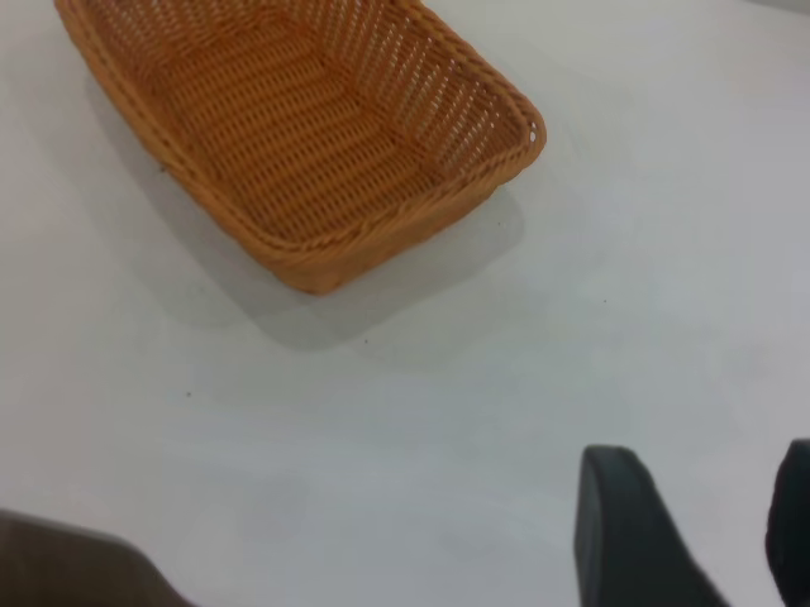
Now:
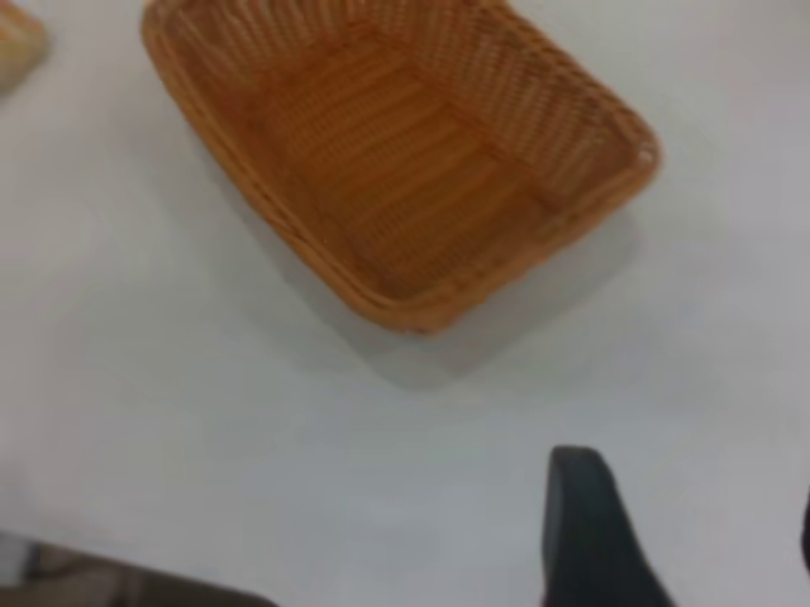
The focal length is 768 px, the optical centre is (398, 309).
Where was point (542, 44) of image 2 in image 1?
[444, 33]
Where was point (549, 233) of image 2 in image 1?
[441, 193]
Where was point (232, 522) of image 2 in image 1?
[103, 472]
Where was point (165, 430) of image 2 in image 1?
[37, 379]
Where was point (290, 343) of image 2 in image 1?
[179, 300]
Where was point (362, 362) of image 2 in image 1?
[252, 322]
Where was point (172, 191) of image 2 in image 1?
[66, 148]
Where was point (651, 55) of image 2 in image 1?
[541, 68]
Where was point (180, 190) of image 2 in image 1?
[74, 147]
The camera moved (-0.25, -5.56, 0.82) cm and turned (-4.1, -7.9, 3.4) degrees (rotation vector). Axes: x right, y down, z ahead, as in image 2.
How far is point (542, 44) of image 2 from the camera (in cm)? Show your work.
In image 1: (444, 33)
Lens distortion: small
Corrected for the turn = (444, 33) rotated by (4.1, 7.9, -3.4) degrees = (536, -42)
Disparity in y = -42 − 44 = -86 px
Pixels from centre = -42 − 309 = -351 px
Depth = (focal length × move down − pixels from centre × move ahead) / disparity = (768 × (-5.56) − (-351) × 0.82) / (-86) = (-4270.08 − (-287.82)) / (-86) = -3982.26 / (-86) = 46.3 cm
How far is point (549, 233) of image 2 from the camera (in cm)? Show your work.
In image 1: (441, 193)
Lens distortion: small
Corrected for the turn = (441, 193) rotated by (4.1, 7.9, -3.4) degrees = (541, 128)
Disparity in y = 128 − 233 = -105 px
Pixels from centre = 128 − 309 = -181 px
Depth = (focal length × move down − pixels from centre × move ahead) / disparity = (768 × (-5.56) − (-181) × 0.82) / (-105) = (-4270.08 − (-148.42)) / (-105) = -4121.66 / (-105) = 39.3 cm
